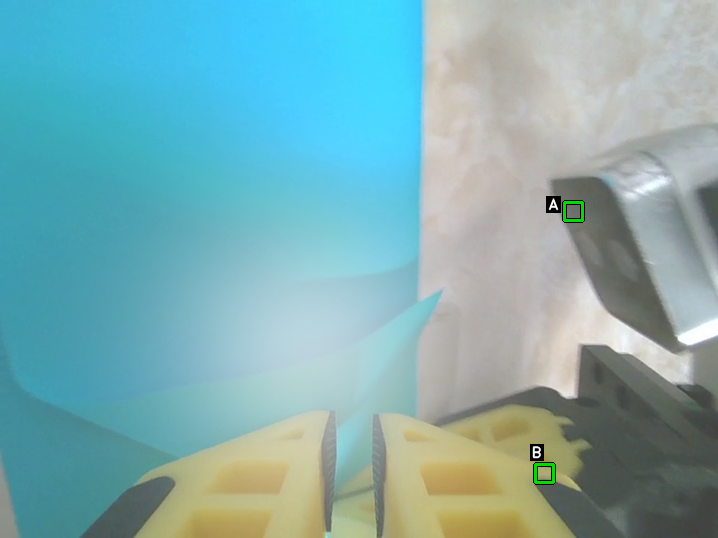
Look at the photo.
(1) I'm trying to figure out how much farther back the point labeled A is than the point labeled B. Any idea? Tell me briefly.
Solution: Something like 0.045 m.
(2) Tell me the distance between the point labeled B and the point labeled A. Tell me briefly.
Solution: Straight line: 0.069 m.
